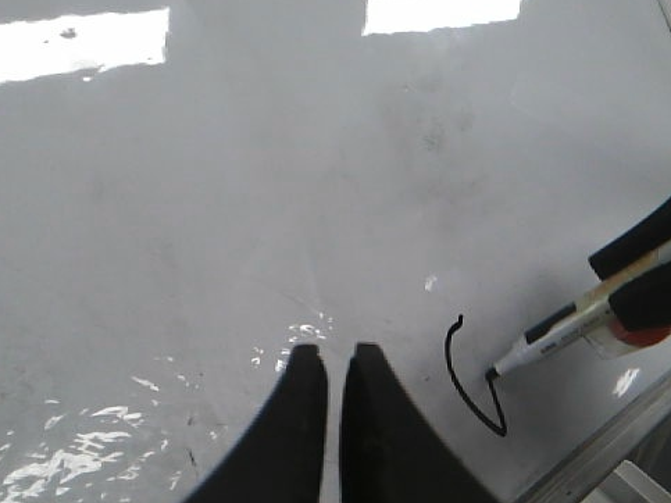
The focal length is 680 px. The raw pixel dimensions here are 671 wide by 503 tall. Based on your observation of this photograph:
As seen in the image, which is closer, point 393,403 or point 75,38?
point 393,403

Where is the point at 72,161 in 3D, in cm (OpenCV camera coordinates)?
(-9.0, -3.1, 23.5)

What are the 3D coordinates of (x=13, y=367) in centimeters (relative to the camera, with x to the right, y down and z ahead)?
(-9.7, 3.5, 21.2)

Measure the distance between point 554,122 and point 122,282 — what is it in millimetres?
282

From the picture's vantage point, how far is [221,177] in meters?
0.267

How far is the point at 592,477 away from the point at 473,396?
89 millimetres

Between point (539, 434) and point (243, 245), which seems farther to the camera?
point (539, 434)

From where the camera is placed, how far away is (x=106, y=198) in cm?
23.8

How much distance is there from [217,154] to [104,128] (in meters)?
0.044

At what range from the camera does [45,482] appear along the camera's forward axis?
210mm

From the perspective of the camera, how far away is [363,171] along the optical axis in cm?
31.0

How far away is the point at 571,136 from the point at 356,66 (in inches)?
6.49

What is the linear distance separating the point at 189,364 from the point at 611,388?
25.1 centimetres

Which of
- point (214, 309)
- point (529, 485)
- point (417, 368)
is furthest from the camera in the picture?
point (529, 485)

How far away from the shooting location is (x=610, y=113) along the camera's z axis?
451mm

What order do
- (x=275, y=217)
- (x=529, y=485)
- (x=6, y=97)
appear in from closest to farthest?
(x=6, y=97) < (x=275, y=217) < (x=529, y=485)

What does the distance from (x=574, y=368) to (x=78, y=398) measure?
0.255 meters

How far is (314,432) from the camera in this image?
0.087m

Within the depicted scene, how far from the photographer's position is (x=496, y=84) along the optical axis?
0.384 metres

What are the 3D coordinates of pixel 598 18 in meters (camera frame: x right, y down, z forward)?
(0.183, -0.162, 0.469)

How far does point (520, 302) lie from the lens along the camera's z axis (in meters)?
0.353

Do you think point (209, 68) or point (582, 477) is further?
point (582, 477)

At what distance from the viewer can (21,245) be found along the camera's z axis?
0.220 metres
